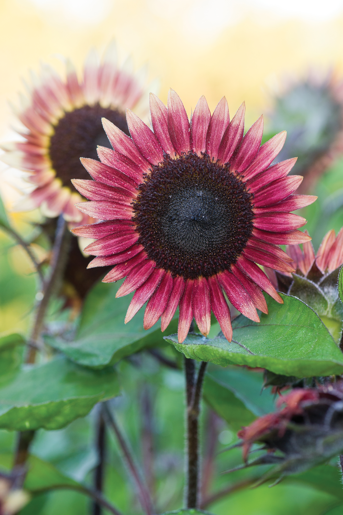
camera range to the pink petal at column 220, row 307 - 33.4 cm
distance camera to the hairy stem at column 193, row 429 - 36.4 cm
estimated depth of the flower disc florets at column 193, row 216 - 33.2 cm
